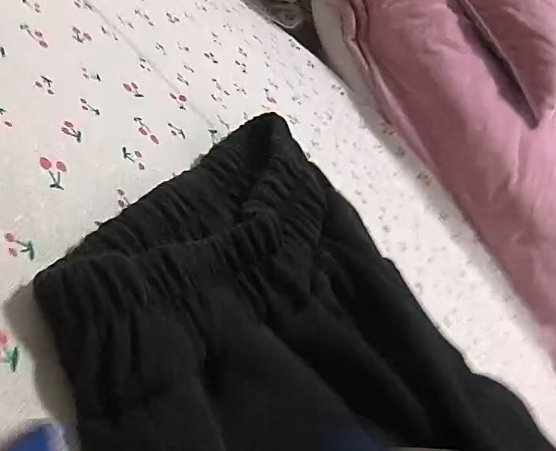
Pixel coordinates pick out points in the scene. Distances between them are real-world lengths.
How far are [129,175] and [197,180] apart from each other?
0.039 meters

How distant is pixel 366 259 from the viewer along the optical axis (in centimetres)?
31.9

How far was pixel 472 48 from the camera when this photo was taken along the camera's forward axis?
2.306ft

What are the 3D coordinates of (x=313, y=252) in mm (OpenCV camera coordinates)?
(19, 14, 298)

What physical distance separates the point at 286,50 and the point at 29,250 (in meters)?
0.536

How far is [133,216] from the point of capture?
0.226m

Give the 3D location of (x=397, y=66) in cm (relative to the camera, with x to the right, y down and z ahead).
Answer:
(15.5, -20.4, 69.2)

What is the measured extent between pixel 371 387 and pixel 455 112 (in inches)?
19.99

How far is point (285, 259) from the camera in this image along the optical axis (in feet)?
0.882

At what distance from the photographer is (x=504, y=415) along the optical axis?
43.5 cm

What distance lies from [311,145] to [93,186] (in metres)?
0.290

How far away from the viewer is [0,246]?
0.176 m

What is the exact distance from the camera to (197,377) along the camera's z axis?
0.618 feet

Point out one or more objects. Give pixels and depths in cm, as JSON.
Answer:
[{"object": "black pants", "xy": [251, 312], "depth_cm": 23.2}, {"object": "pink duvet", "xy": [425, 17], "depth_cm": 67.4}]

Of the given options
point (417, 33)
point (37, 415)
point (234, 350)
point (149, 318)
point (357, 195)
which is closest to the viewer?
point (37, 415)

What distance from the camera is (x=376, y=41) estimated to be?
2.272 ft

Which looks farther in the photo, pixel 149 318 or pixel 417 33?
pixel 417 33

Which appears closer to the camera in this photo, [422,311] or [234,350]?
[234,350]
